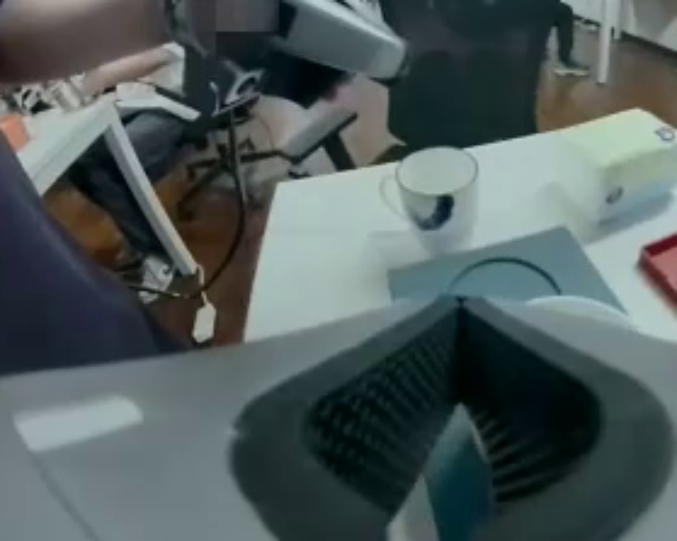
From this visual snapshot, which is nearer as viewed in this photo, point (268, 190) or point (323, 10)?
point (323, 10)

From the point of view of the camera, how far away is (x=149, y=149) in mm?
1433

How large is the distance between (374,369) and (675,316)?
31.5 cm

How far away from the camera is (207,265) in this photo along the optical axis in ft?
5.40

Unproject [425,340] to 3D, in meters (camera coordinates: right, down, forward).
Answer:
(0.021, 0.019, 0.098)

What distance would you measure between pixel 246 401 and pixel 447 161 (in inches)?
12.33

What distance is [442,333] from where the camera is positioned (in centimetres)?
10.6

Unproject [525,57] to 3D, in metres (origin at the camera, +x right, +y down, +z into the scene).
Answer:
(0.421, -0.482, 0.672)

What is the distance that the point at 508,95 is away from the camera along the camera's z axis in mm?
759

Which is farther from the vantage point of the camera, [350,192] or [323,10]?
[350,192]

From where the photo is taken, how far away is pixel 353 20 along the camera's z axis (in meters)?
0.16

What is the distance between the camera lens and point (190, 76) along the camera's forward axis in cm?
22.4

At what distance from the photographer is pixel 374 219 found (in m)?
0.43

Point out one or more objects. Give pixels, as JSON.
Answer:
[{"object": "white cup", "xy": [428, 188]}]

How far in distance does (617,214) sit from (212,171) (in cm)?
194.6

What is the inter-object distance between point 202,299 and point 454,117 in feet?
3.82

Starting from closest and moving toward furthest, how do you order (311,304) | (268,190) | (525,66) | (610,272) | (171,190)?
(610,272) < (311,304) < (525,66) < (268,190) < (171,190)

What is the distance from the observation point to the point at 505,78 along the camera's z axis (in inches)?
28.88
